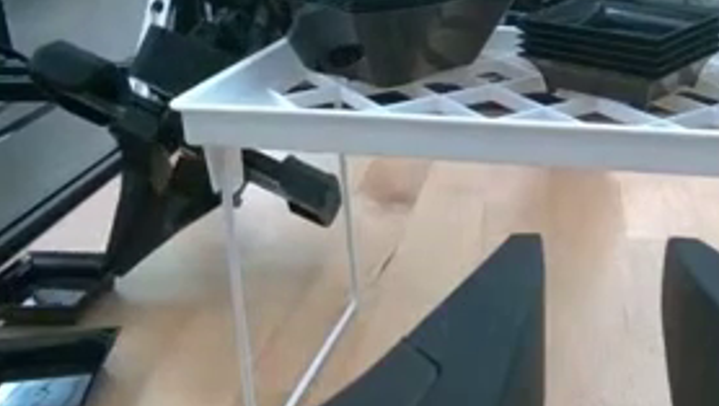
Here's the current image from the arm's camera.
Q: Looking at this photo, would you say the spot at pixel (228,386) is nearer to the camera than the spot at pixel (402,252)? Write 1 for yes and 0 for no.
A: 1
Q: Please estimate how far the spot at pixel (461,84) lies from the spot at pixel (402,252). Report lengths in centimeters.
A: 20 centimetres.
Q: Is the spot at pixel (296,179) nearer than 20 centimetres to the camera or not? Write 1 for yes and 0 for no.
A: 0
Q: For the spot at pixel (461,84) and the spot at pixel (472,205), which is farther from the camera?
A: The spot at pixel (472,205).
